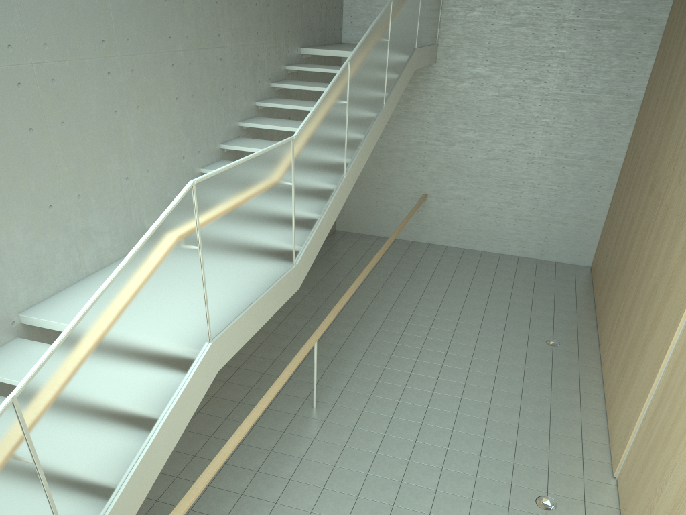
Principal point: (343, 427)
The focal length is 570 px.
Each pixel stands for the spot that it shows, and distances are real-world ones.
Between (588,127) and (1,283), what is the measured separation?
8673 millimetres

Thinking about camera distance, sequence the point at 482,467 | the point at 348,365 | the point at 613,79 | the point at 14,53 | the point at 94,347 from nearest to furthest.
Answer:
the point at 94,347
the point at 14,53
the point at 482,467
the point at 348,365
the point at 613,79

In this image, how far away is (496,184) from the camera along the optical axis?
966 cm

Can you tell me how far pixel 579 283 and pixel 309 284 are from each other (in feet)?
14.5

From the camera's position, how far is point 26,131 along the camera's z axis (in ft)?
12.8

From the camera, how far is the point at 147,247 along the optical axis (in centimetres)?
292

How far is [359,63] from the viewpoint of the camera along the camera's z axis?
5496 millimetres

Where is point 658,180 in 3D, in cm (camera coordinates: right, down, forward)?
(347, -273, 626)

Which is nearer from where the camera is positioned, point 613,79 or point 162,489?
point 162,489

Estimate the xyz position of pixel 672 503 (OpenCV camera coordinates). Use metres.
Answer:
(2.18, 0.50, 3.77)

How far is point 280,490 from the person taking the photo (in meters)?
5.06

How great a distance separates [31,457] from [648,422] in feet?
15.0

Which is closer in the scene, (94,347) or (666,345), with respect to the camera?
(94,347)

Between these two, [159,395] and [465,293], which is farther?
[465,293]

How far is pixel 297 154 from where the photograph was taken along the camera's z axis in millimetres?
4520

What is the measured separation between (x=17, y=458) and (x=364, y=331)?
565cm

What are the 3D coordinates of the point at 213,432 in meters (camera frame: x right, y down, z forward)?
(-1.30, 0.05, 5.69)

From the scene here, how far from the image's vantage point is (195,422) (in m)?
5.82

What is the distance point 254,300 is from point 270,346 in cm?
285

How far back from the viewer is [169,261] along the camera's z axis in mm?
3140

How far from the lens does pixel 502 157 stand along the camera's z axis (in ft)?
30.9

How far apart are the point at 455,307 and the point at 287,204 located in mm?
4329

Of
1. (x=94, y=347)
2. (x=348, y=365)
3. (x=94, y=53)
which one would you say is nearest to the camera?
(x=94, y=347)
